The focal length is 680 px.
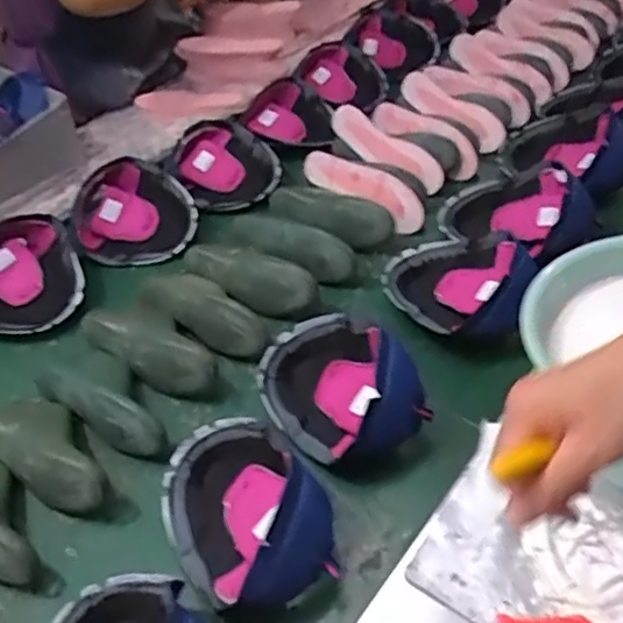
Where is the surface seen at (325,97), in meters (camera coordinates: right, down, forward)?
(0.027, -0.418, 1.320)

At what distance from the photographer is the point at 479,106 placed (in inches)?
48.96

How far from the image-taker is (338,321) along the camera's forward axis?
0.850 m

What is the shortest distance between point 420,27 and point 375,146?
55.1cm

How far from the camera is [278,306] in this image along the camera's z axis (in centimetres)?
91.2

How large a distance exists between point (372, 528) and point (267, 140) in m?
0.730

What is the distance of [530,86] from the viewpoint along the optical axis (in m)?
1.283

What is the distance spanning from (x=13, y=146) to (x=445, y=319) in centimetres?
75.4

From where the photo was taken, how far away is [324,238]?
38.63 inches

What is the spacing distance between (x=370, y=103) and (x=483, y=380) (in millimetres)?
670

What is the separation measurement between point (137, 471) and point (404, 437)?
306mm

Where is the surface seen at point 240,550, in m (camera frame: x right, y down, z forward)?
(-0.070, 0.235, 0.673)

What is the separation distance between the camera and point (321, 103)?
1309 millimetres

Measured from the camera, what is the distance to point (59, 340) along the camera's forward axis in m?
0.929

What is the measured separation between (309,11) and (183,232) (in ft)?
2.687

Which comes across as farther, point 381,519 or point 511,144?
point 511,144

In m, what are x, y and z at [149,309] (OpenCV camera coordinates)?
(-0.216, -0.003, 0.905)

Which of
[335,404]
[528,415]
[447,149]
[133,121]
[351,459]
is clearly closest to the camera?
[528,415]

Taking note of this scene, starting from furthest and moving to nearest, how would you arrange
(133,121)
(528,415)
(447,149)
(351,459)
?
1. (133,121)
2. (447,149)
3. (351,459)
4. (528,415)

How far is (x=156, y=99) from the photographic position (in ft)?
4.358

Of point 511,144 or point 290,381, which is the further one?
point 511,144

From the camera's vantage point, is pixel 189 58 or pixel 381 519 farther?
pixel 189 58

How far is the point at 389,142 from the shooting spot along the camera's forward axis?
45.42 inches
